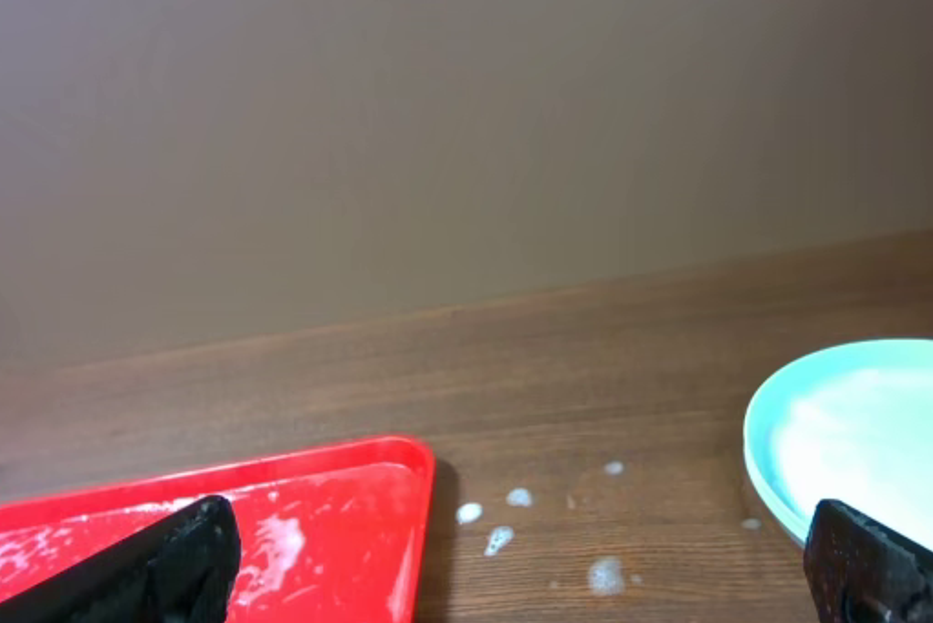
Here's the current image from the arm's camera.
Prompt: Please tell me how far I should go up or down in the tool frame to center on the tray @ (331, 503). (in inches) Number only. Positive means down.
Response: 8.2

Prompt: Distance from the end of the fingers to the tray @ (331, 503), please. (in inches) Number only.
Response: 13.2

